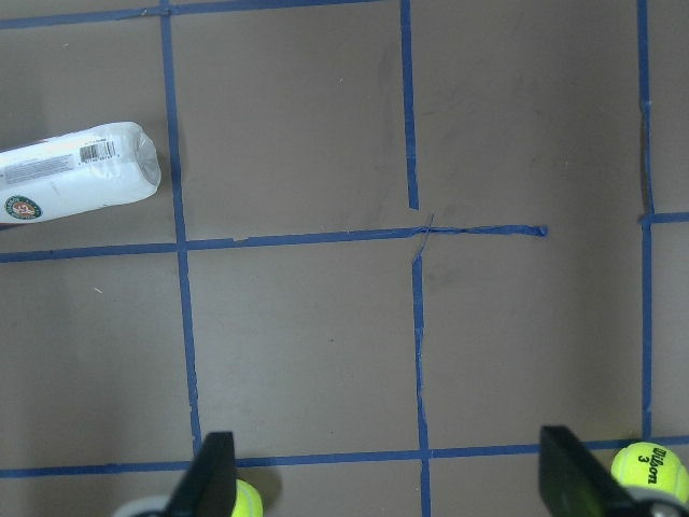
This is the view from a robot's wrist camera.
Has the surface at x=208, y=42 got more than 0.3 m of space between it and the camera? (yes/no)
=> Yes.
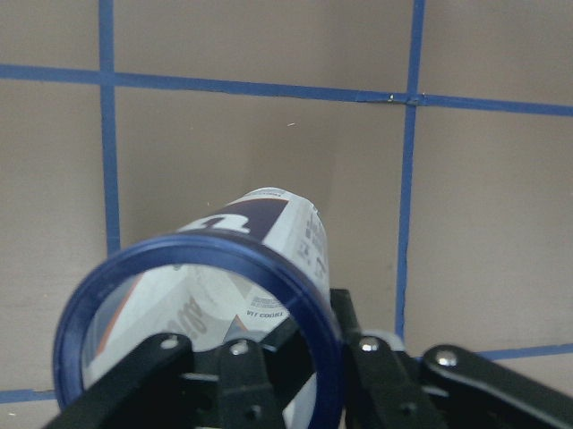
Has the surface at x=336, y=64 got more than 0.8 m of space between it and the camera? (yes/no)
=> No.
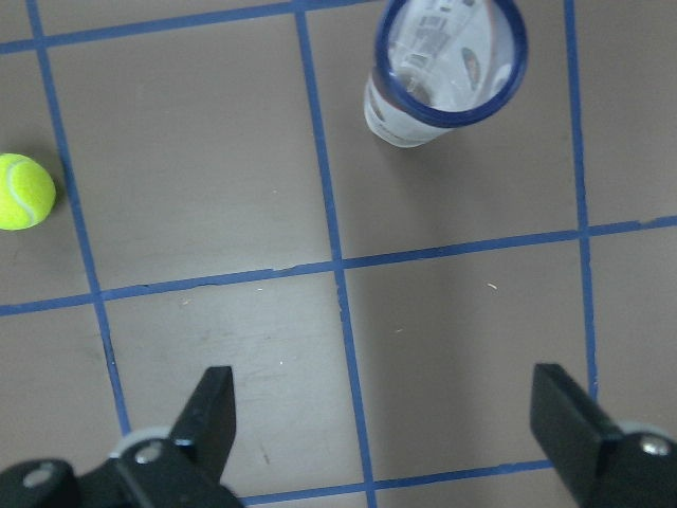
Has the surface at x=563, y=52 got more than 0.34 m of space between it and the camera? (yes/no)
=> Yes.
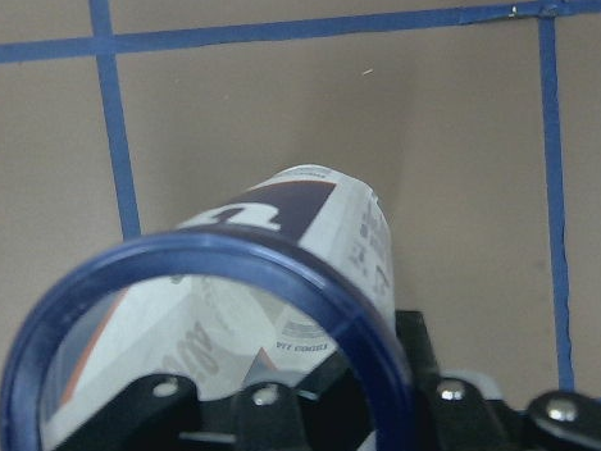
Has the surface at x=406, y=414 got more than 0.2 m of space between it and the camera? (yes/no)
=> No.
